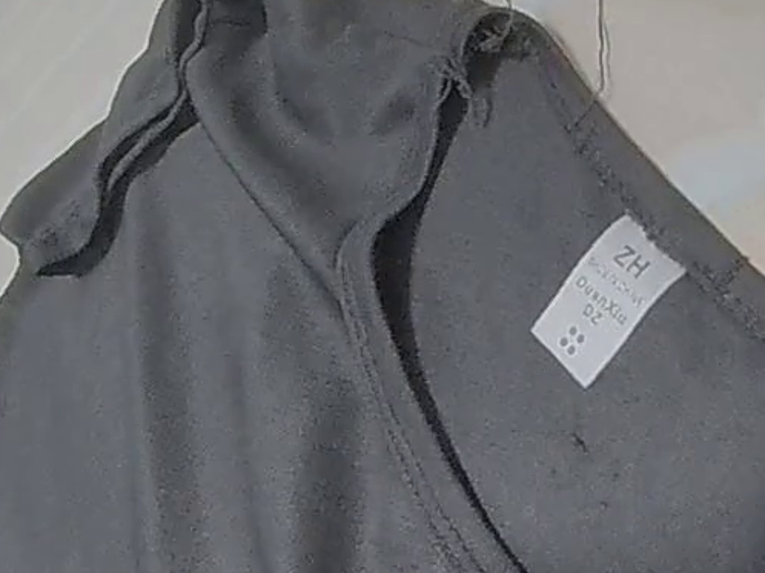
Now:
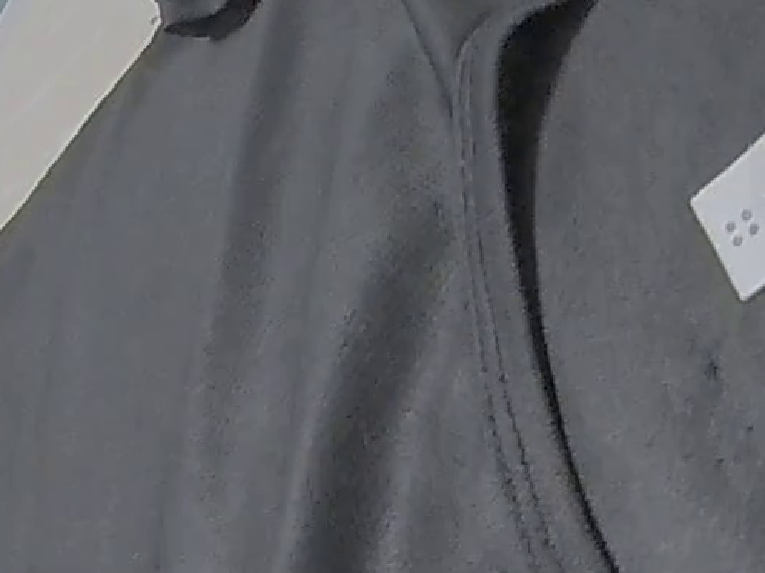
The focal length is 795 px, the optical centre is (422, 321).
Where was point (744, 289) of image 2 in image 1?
[584, 381]
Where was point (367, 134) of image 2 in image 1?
[262, 335]
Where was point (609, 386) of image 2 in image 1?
[513, 477]
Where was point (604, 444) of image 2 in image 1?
[522, 518]
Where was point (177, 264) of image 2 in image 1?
[99, 479]
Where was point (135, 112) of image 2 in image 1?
[10, 351]
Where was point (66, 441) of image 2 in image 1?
out of view
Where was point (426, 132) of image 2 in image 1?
[315, 326]
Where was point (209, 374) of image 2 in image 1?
[163, 564]
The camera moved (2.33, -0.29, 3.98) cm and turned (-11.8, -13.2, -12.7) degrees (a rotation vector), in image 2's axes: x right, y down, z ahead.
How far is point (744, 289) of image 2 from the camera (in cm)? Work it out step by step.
Same point in image 1: (584, 381)
Lens distortion: too large to triangulate
Estimated depth ≈ 10.4 cm
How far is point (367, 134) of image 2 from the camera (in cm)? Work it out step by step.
Same point in image 1: (262, 335)
Lens distortion: small
Without the rotation = (262, 335) rotated by (11.8, 13.2, 12.7) degrees = (464, 156)
Disparity in x = 464 - 367 = 97 px
Pixels from centre = 464 - 422 = 42 px
Depth = (focal length * move right - pixels from centre * move ahead) / disparity = (795 * 2.33 - 42 * 3.98) / 97 = (1852.35 - 167.16) / 97 = 1685.19 / 97 = 17.4 cm
